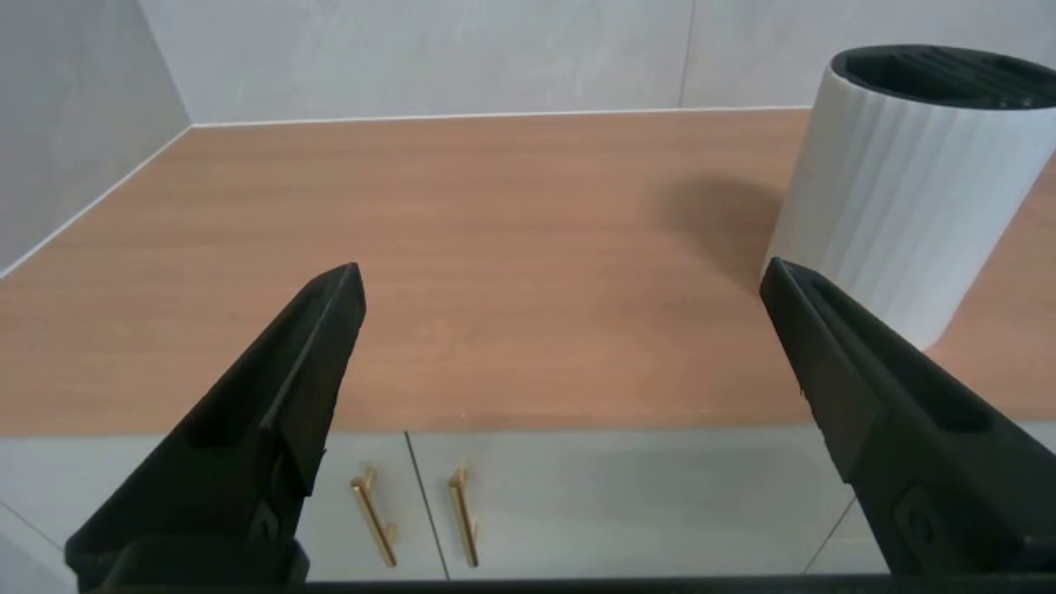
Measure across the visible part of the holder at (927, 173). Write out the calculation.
Physical size ≈ 14.9 cm
Edges: (813, 107), (1008, 221)
Apparent size = √((1008 - 813)² + (221 - 107)²) = 226 px
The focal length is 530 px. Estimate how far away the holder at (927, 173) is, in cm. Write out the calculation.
Distance from the camera = focal length × physical size / apparent size = 530 × 14.9 / 226 = 34.9 cm
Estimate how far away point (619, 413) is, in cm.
38.5
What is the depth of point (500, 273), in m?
0.514
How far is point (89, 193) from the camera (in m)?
0.637
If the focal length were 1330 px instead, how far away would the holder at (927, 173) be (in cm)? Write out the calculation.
Distance from the camera = focal length × physical size / apparent size = 1330 × 14.9 / 226 = 87.7 cm
